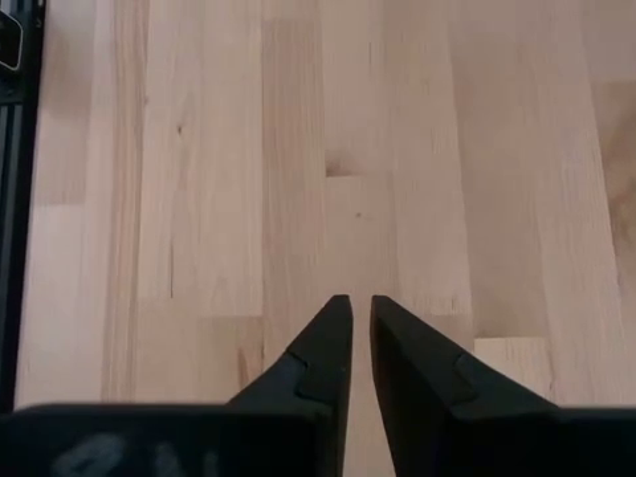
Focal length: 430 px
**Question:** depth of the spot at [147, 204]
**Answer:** 323 mm.

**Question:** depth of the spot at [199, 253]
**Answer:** 313 mm.

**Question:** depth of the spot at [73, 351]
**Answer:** 315 mm.

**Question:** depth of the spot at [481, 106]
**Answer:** 301 mm.

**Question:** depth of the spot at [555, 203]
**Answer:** 285 mm.

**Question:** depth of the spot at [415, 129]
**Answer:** 305 mm.

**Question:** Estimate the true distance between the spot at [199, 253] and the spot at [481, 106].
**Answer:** 228 mm.

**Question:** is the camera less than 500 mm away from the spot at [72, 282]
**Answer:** Yes.

